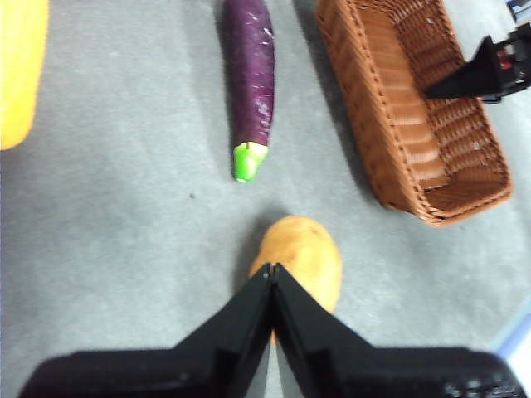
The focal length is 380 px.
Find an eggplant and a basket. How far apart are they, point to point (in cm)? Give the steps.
Eggplant: pixel (250, 46), depth ≈ 30.4 cm
Basket: pixel (434, 162), depth ≈ 46.5 cm
Gap across the image ≈ 23.1 cm
Depth gap = 46.5 - 30.4 = 16.1 cm
Straight-line distance = sqrt(gap across the image^2 + depth gap^2) = sqrt(23.1^2 + 16.1^2) = 28.2 cm
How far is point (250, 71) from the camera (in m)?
0.300
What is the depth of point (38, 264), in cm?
21.5
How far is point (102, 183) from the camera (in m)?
0.246
